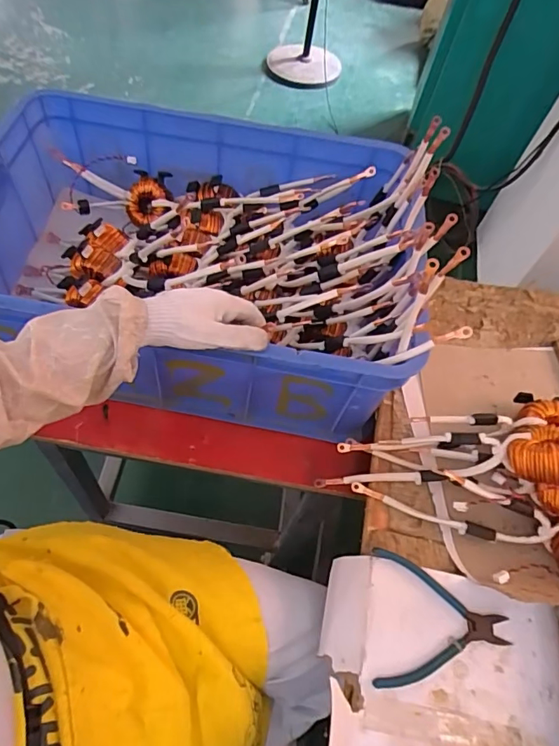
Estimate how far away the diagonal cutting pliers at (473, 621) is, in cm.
48.4
